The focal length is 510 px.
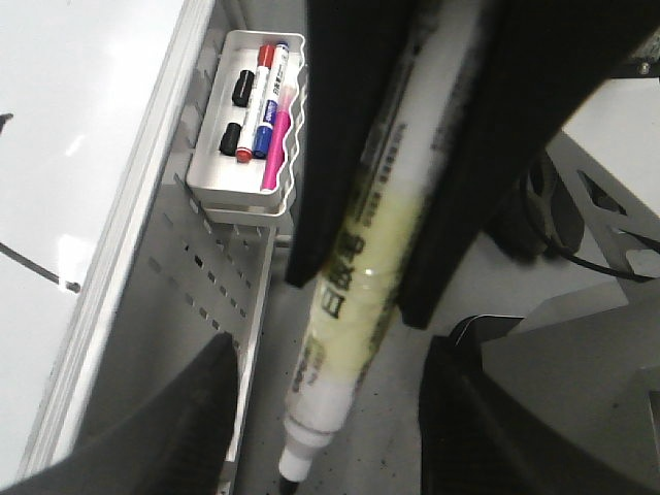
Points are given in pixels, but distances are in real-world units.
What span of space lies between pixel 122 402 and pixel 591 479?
0.36 metres

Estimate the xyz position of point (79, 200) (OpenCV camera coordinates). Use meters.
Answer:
(-0.131, -0.014, 0.267)

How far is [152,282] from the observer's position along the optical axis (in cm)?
40.4

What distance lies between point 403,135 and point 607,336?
21.65 inches

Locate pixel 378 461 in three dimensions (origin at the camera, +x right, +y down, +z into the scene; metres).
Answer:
(0.093, 0.450, 0.983)

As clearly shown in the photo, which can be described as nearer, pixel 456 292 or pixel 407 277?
pixel 407 277

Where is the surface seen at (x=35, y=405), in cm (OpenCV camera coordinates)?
(-13.2, 8.0, 22.9)

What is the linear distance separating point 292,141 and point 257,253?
0.25m

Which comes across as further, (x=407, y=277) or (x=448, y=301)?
(x=448, y=301)

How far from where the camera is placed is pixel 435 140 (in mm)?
91

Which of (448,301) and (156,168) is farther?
(448,301)

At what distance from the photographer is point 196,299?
1.644 ft

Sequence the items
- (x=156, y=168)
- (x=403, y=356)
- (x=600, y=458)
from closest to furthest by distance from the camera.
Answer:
(x=156, y=168)
(x=600, y=458)
(x=403, y=356)

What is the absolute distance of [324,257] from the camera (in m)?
0.10

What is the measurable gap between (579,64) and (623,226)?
432 millimetres

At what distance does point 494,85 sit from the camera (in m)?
0.09

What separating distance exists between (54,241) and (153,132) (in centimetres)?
8.6

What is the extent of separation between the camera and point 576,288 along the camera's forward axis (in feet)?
3.62

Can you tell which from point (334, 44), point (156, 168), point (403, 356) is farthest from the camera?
point (403, 356)

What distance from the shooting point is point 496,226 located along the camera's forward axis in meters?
1.14

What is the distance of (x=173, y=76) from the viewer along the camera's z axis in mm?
324

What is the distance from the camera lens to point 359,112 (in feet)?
0.29
